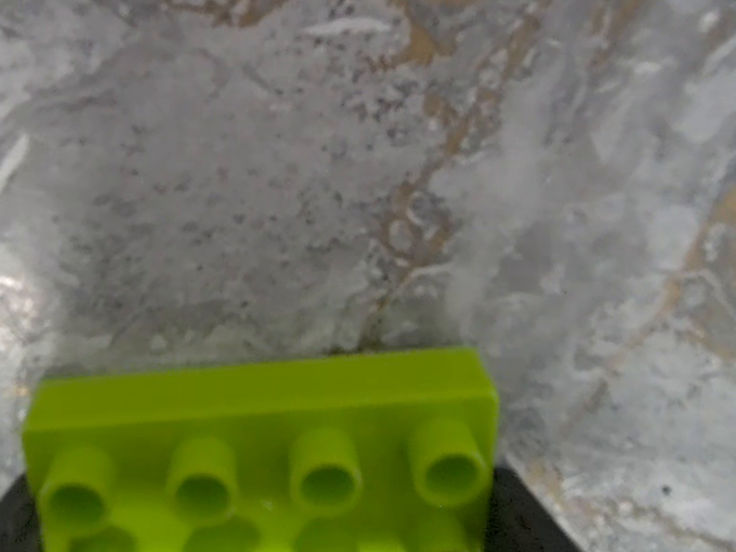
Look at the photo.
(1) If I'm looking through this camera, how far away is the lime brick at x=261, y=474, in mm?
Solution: 89
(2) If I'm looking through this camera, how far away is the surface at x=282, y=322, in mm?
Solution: 91
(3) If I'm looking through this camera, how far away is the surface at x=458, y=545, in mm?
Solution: 96
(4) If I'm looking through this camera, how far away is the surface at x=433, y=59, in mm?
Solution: 78
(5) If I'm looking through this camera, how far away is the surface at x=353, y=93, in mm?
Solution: 78
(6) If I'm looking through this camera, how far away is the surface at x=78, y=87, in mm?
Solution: 70
